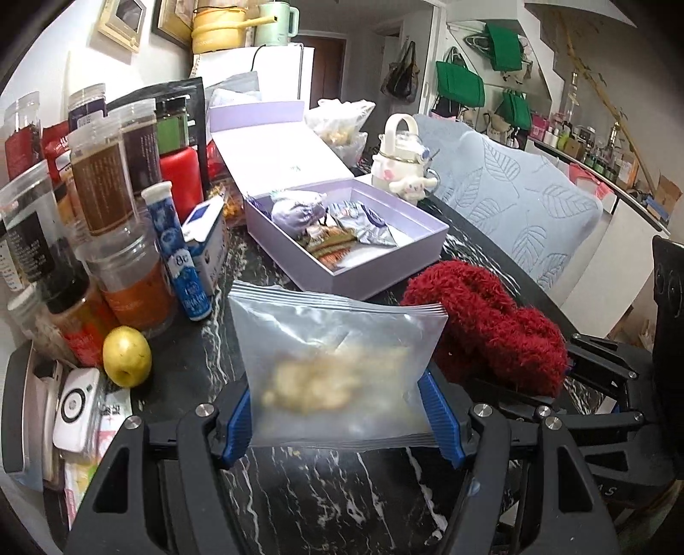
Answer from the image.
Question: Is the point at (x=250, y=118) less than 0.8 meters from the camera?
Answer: Yes.

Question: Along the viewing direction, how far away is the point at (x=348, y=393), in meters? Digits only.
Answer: 0.097

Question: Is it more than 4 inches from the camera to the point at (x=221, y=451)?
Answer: No.

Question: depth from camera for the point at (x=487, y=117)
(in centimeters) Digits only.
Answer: 179.5

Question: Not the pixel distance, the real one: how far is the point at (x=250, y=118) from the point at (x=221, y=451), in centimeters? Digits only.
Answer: 58.0

